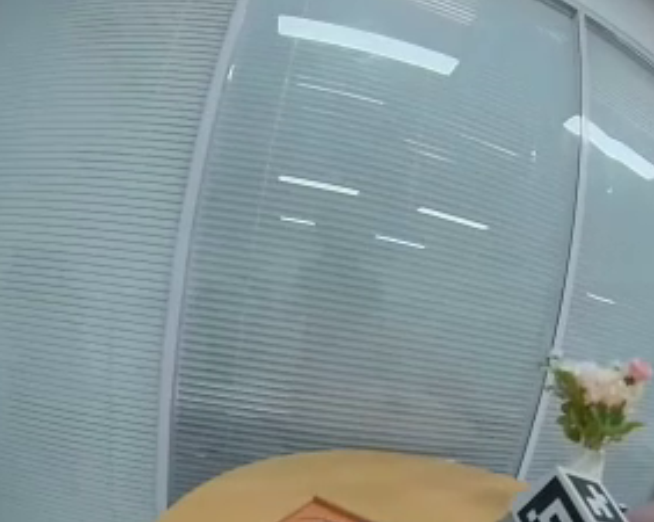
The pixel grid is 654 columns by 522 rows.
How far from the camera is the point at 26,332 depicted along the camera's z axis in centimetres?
79.0

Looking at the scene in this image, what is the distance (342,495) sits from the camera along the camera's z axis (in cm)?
55.5

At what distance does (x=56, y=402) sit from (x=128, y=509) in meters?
0.378

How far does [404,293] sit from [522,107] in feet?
2.319

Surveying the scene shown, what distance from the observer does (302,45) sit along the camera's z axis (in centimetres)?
96.1

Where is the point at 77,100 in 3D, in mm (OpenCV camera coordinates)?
(-680, -484, 872)

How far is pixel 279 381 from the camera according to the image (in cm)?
86.3

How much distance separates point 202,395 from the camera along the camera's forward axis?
0.840m

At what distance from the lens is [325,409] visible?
0.866 metres

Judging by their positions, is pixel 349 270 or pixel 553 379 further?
pixel 349 270

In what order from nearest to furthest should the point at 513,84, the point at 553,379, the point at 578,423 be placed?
the point at 578,423, the point at 553,379, the point at 513,84

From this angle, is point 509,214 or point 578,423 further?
point 509,214

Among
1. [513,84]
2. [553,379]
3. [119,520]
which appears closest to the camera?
[553,379]

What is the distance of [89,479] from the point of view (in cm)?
76.4

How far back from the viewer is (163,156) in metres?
0.885

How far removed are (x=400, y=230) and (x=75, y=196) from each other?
86.6cm

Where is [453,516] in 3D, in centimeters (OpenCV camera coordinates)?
(24.5, 46.7, 51.8)

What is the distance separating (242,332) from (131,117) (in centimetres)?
65.5

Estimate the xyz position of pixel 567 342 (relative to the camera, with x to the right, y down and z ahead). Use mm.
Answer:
(762, 220, 960)

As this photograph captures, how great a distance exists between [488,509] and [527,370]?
506mm

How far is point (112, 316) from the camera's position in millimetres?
827

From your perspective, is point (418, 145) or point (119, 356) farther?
point (418, 145)

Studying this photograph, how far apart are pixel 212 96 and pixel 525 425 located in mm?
1307
